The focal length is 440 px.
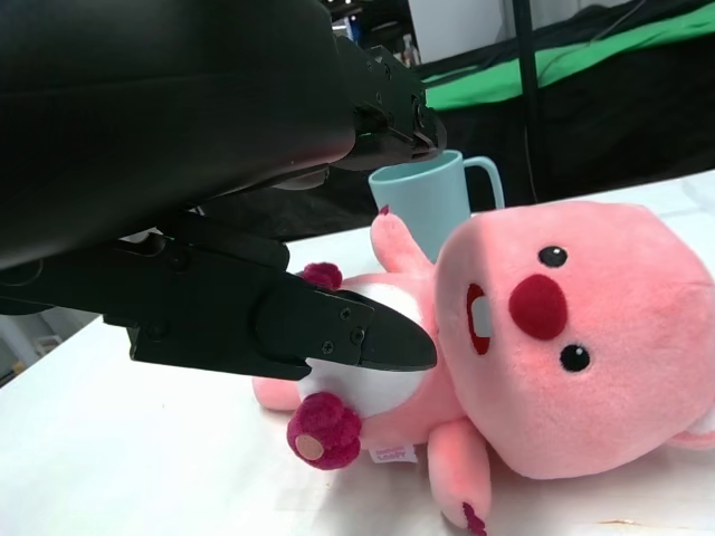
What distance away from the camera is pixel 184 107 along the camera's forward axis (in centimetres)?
6.2

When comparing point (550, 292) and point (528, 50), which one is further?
point (528, 50)

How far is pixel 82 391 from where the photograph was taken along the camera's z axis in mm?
383

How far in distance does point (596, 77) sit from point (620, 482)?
0.786 metres

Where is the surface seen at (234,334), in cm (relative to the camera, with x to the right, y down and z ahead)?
(-2.8, 1.4, 9.5)

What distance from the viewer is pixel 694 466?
0.587ft

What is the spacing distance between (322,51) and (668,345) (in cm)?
13.9

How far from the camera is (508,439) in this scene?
6.15 inches

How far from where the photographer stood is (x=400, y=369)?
136mm

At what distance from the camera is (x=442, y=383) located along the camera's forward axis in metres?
0.176

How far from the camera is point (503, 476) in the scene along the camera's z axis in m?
0.198

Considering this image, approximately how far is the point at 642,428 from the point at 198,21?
167 millimetres

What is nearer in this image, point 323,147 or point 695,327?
point 323,147

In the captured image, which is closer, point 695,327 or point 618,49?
point 695,327

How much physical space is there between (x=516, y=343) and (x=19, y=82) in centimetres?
14.1

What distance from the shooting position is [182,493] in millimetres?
246

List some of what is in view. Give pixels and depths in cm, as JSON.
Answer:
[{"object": "doll", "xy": [560, 346], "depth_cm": 14.5}]

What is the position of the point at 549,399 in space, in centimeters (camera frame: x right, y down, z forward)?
(6.0, 4.3, 14.4)
